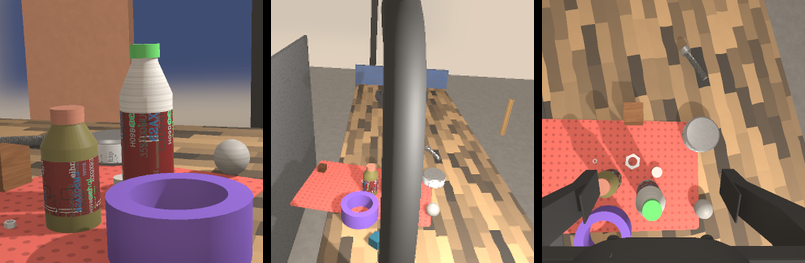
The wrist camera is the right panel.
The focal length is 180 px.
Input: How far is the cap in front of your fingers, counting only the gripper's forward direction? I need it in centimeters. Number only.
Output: 25.8
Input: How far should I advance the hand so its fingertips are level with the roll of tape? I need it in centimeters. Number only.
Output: 18.2
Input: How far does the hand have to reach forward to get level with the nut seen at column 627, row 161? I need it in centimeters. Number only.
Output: 25.9
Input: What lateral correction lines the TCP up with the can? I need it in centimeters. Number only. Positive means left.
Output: -9.9
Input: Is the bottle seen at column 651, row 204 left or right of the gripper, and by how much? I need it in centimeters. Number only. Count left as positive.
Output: +1.0
